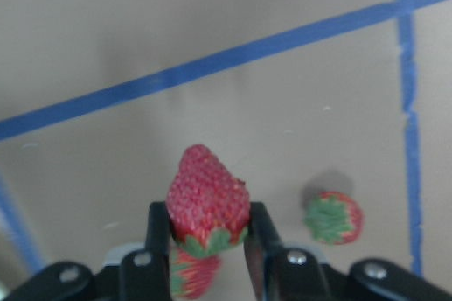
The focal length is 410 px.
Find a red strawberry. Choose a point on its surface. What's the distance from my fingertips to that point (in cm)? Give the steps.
Where the fingertips would meet: at (208, 228), depth ≈ 15.9 cm
Red strawberry: at (208, 201), depth ≈ 13.0 cm
Ahead = object depth − fingertip depth = 13.0 − 15.9 = -2.9 cm
Right of the fingertips ≈ -0.2 cm
Down from the fingertips ≈ -1.5 cm
Straight-line distance = √(ahead² + right² + down²) = √((-2.9)² + (-0.2)² + (-1.5)²) = 3.3 cm
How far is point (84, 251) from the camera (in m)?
0.24
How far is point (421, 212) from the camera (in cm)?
27.0
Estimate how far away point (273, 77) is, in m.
0.22
